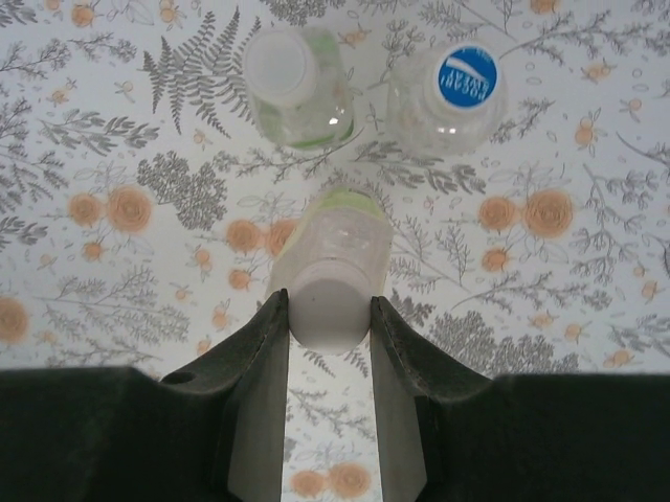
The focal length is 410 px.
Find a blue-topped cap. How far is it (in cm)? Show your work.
Pixel: (466, 81)
Edges: (448, 104), (485, 49)
Size in pixels = sqrt((485 - 448)^2 + (104 - 49)^2) = 66 px
True size ≈ 2.6 cm
Depth = focal length * true size / size in pixels = 410 * 2.6 / 66 = 16.2 cm
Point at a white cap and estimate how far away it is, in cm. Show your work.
Pixel: (280, 65)
Edges: (243, 68), (316, 68)
Size in pixels = 316 - 243 = 73 px
True size ≈ 3.3 cm
Depth = focal length * true size / size in pixels = 410 * 3.3 / 73 = 18.5 cm
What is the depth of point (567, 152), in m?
0.325
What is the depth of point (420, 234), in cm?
34.7
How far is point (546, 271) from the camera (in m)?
0.343
